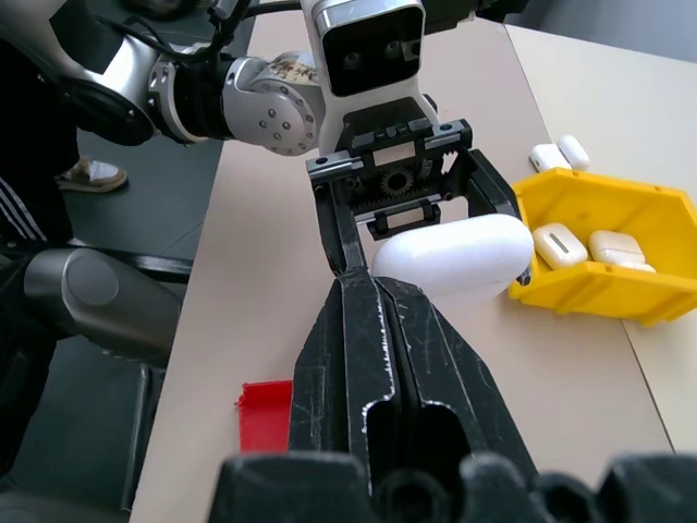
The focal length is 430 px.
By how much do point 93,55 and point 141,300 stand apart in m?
0.27

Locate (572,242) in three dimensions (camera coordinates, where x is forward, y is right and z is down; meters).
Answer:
(0.392, 0.212, -0.016)

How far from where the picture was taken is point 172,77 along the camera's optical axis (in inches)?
11.94

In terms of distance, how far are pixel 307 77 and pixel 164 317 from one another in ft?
1.12

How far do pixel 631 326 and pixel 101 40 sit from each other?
0.48 metres

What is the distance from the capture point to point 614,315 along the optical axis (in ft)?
1.20

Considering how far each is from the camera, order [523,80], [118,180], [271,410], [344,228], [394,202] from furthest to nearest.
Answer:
[118,180] > [523,80] > [271,410] > [394,202] > [344,228]

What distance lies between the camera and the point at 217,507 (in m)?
0.04

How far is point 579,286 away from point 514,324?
0.194 ft

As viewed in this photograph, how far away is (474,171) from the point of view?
0.631 ft

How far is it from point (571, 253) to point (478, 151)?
0.24 m

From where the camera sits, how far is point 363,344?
0.07 meters

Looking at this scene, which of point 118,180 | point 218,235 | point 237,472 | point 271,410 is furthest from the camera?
point 118,180

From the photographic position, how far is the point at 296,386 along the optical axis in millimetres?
63

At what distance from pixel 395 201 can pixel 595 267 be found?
19.6 centimetres

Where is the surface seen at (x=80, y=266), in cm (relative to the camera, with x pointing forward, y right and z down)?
(42.8, -26.3, 0.6)

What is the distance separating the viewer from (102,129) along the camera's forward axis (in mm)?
314

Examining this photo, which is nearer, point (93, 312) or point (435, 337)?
point (435, 337)

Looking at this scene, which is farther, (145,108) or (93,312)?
(93,312)

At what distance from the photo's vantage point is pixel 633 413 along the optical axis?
33.5 cm

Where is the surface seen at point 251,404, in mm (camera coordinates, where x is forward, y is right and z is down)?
(282, -60, 96)

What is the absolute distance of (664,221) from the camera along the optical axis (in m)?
0.40

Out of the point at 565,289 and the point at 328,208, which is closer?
the point at 328,208
